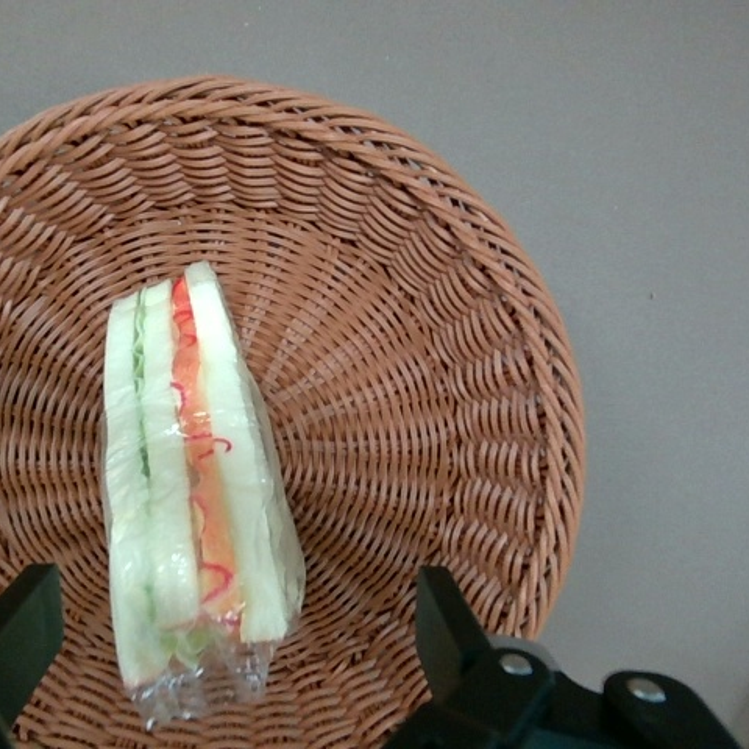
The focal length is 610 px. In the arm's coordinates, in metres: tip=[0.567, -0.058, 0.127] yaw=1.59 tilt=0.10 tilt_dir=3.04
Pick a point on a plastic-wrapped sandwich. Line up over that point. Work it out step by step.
Plastic-wrapped sandwich: pixel (195, 500)
Where the gripper would land: (245, 558)
Error right in the image ≈ -0.016 m
Error up in the image ≈ 0.016 m
Image right, in the arm's axes = (cos(yaw), sin(yaw)) = (cos(1.59), sin(1.59)) = (-0.019, 1.000)
Image up, in the arm's axes = (-sin(yaw), cos(yaw)) = (-1.000, -0.019)
Move = error right × image right + error up × image up = -0.016 × (-0.019, 1.000) + 0.016 × (-1.000, -0.019) = (-0.016, -0.016) m
Target = tip + move = (0.567, -0.058) + (-0.016, -0.016) = (0.551, -0.074) m
Length of the move = √((-0.016)² + (-0.016)²) = 0.023 m
Already lined up (within 0.02 m)? 0.023 ≥ 0.02, so no
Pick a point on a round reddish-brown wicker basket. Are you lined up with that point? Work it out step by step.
Round reddish-brown wicker basket: pixel (409, 312)
Where the gripper would land: (245, 558)
Error right in the image ≈ 0.069 m
Error up in the image ≈ 0.076 m
Image right, in the arm's axes = (cos(yaw), sin(yaw)) = (cos(1.59), sin(1.59)) = (-0.019, 1.000)
Image up, in the arm's axes = (-sin(yaw), cos(yaw)) = (-1.000, -0.019)
Move = error right × image right + error up × image up = 0.069 × (-0.019, 1.000) + 0.076 × (-1.000, -0.019) = (-0.077, 0.068) m
Target = tip + move = (0.567, -0.058) + (-0.077, 0.068) = (0.490, 0.010) m
Length of the move = √((-0.077)² + 0.068²) = 0.103 m
Lined up (within 0.02 m)? 0.103 ≥ 0.02, so no
